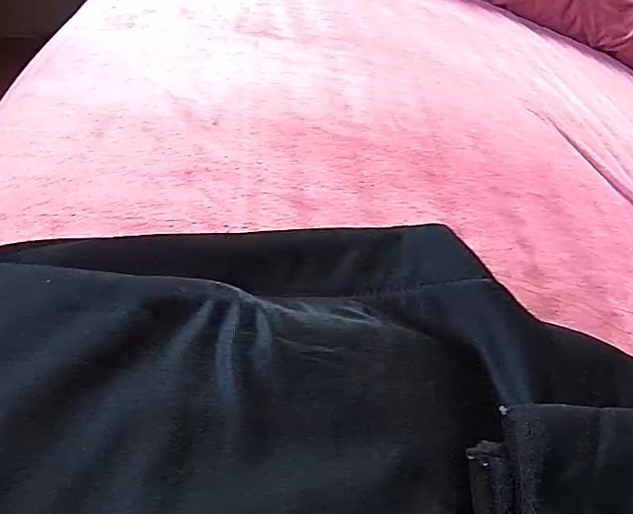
Query: Quick one: the spot at pixel (542, 75) or the spot at pixel (486, 215), which is farther out from the camera?
Result: the spot at pixel (542, 75)
Query: Any pink bed in view? Write 1 for yes and 0 for no.
Result: 1
Query: How far back from the lens is the spot at pixel (239, 175)?
Result: 31.7 cm
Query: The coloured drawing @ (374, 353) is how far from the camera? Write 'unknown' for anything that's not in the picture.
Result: unknown
